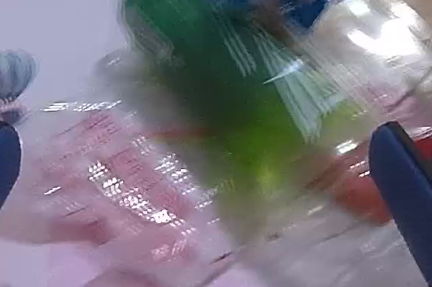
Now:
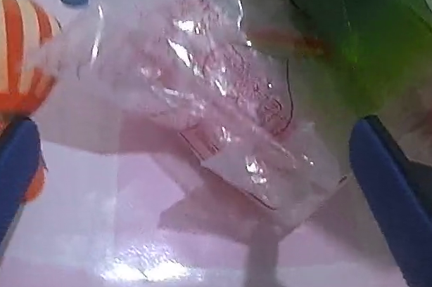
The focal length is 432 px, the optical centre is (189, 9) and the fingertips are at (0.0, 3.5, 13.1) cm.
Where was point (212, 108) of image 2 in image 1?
[110, 206]
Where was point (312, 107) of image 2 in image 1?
[202, 191]
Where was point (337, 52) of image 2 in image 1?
[225, 141]
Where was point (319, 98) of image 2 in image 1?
[209, 183]
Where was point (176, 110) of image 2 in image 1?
[79, 211]
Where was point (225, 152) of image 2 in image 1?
[121, 240]
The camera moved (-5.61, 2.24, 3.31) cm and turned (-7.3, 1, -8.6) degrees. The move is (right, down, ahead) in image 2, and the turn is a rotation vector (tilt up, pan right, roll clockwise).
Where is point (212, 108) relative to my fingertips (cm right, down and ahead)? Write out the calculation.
Match in image 1: (110, 206)
Lens distortion: too large to triangulate
Estimated depth: about 14.3 cm
Right of the camera = (x - centre x) * depth / focal length = (212 - 189) * 14.3 / 432 = 0.8 cm
Down from the camera = (y - centre y) * depth / focal length = (108 - 9) * 14.3 / 432 = 3.3 cm
From the fingertips = (right, down, depth) - fingertips = (0.8, 3.3, 14.3) - (0.0, 3.5, 13.1) = (0.8, -0.2, 1.2) cm
Between the fingers? maybe
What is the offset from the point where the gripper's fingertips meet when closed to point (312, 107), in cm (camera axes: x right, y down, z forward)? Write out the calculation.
Match in image 1: (202, 191)
Lens distortion: significant, but it mostly cancels in the depth
Without the rotation = (202, 191) rotated by (7.3, -1, 8.6) degrees = (172, 129)
Shift in x = 172 - 312 = -140 px
Pixels from centre = 172 - 189 = -17 px
Depth = (focal length * move right - pixels from centre * move ahead) / shift = (432 * (-5.61) - (-17) * 3.31) / (-140) = (-2423.52 - (-56.27)) / (-140) = -2367.25 / (-140) = 16.9 cm
Right of the camera: about 5.0 cm
Down from the camera: about 4.0 cm
From the fingertips = (right, down, depth) - fingertips = (5.0, 4.0, 16.9) - (0.0, 3.5, 13.1) = (5.0, 0.5, 3.8) cm
Between the fingers? no
